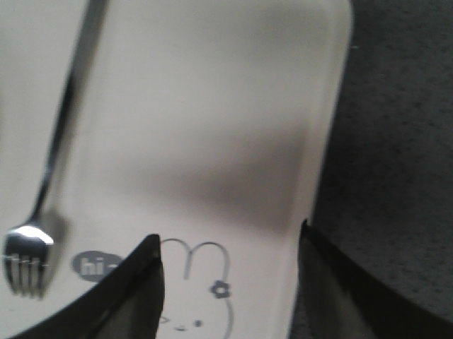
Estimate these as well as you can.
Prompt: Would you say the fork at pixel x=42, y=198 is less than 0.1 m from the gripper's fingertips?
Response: No

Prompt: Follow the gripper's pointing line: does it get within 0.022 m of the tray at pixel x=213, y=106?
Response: No

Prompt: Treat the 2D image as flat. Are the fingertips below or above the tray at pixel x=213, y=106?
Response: Below

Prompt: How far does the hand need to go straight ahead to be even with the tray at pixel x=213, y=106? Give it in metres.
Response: About 0.098 m

